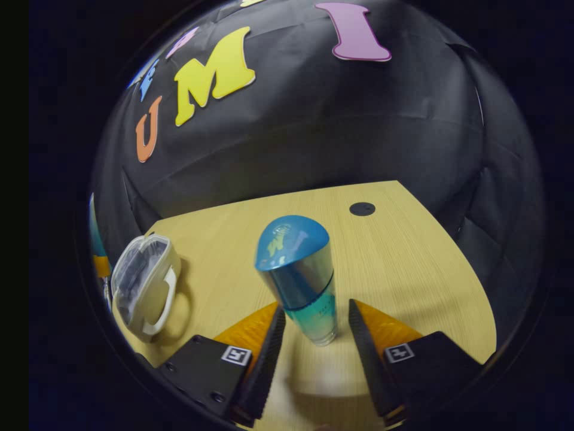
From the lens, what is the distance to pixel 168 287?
0.260 meters

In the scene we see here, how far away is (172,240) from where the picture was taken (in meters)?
0.500

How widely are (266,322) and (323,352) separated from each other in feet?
0.364

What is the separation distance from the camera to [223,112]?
45.5 cm

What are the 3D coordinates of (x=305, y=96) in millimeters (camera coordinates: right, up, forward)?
(30, 341, 381)

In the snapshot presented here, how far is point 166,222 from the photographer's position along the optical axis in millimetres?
667

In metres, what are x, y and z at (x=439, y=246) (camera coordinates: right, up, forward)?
(0.243, -0.057, 0.222)

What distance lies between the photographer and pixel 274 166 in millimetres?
519

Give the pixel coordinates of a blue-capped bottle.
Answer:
(297,276)

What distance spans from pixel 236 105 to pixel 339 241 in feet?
1.618

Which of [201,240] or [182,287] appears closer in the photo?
[182,287]

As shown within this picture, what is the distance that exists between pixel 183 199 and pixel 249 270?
0.543 meters

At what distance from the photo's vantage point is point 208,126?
0.489 meters

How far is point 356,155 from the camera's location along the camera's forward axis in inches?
17.78

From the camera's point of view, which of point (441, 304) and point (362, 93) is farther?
point (362, 93)

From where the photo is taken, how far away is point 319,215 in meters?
0.397

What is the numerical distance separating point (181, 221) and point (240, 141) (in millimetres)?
388

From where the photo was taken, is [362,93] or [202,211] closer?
[362,93]
